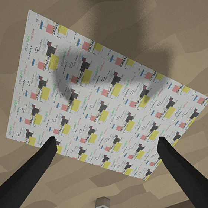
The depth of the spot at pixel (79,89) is 0.193 meters.
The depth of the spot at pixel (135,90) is 0.196 meters.
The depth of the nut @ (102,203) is 0.279 meters.
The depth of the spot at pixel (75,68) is 0.181 meters.
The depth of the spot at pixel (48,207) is 0.302 meters.
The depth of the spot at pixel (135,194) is 0.289 meters.
